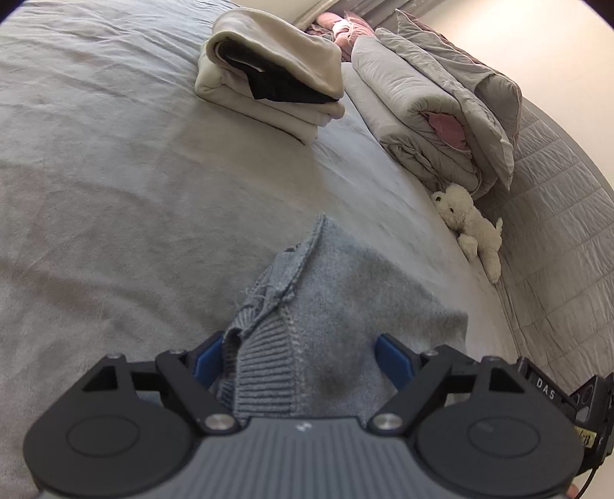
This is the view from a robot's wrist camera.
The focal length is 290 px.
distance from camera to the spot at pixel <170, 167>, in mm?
About 178 mm

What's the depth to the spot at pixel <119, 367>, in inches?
About 3.1 in

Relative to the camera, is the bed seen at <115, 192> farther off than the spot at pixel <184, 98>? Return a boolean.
False

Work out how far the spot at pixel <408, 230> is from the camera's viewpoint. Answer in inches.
About 17.6 in

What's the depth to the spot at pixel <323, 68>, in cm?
About 29.8 cm

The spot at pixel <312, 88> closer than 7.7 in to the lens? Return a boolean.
False

